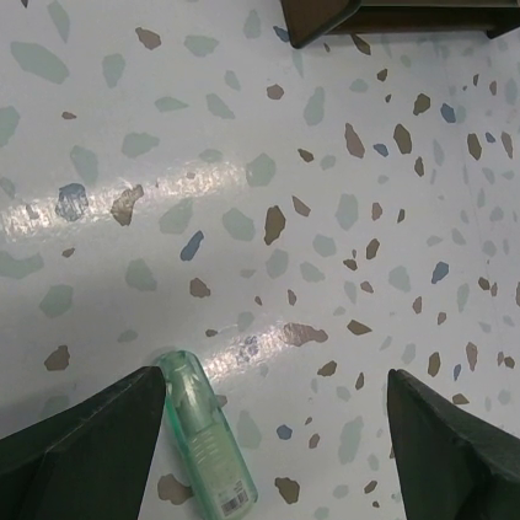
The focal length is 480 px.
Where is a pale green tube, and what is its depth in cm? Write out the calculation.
Position in the image: (225, 492)
Edge pixels: (178, 446), (229, 427)
Apparent size = √((229 - 178)² + (446 - 427)²) = 54 px
Physical size ≈ 2.4 cm
Depth = focal length × physical size / apparent size = 480 × 2.4 / 54 = 21.3 cm
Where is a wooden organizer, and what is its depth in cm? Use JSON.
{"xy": [312, 19], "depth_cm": 23.5}
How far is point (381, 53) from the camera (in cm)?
28.8
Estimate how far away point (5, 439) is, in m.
0.088
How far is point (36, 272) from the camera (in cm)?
18.8
